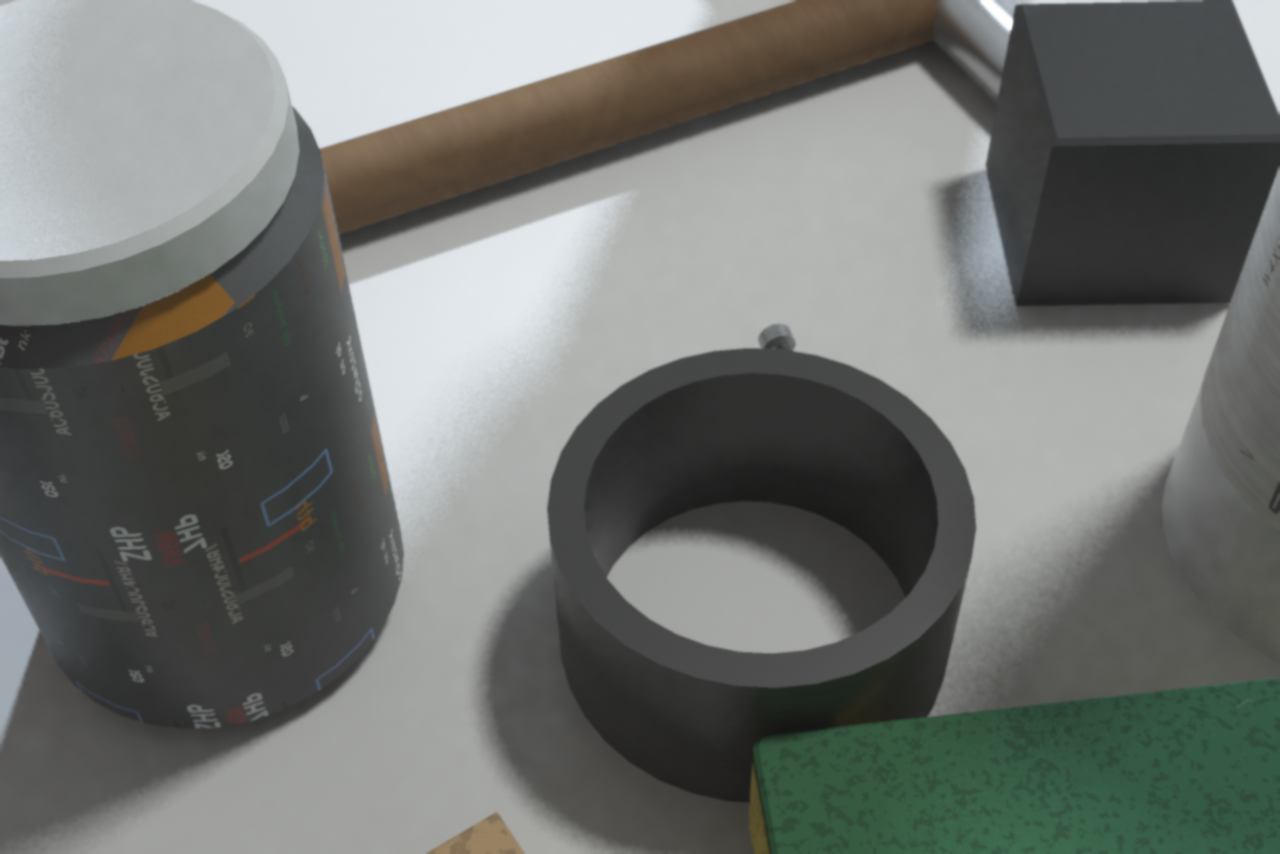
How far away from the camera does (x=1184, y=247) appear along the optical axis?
0.439m

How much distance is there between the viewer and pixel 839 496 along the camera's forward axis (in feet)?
1.317

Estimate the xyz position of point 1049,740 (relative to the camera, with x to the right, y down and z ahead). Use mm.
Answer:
(83, 63, 331)

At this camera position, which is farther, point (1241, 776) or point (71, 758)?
point (71, 758)

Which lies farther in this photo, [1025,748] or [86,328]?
[1025,748]

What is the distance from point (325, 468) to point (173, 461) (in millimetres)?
38

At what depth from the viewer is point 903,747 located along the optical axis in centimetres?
33.1

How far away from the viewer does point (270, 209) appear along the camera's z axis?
0.950 feet

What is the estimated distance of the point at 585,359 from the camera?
44.7 centimetres

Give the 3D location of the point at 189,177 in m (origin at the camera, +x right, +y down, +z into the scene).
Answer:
(-0.076, -0.042, 0.279)

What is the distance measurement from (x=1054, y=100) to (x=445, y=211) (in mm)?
178

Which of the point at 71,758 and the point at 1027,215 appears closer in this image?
the point at 71,758

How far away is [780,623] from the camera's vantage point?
15.38 inches

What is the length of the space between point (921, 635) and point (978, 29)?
24.3cm

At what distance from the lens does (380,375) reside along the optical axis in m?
0.445

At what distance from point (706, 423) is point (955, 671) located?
0.082 m

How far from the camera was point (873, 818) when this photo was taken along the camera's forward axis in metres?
0.321

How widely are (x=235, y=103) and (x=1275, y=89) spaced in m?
0.358

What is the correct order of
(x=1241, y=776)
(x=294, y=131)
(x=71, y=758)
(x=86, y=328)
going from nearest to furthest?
(x=86, y=328) < (x=294, y=131) < (x=1241, y=776) < (x=71, y=758)

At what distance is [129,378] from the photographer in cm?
28.3

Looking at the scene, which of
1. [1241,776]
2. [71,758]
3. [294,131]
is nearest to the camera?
[294,131]

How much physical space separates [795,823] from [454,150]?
0.767 feet

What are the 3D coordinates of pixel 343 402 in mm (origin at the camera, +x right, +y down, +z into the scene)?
(-60, -5, 332)
